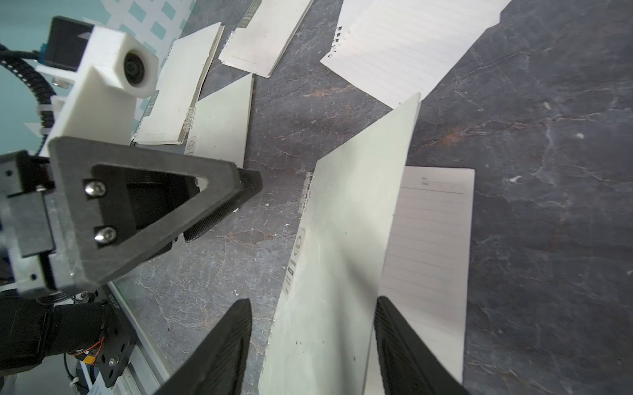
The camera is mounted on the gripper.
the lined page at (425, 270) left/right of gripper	right
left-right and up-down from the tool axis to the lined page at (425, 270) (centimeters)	right 9.3, down 4.7
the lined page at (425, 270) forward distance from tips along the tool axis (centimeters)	7.4
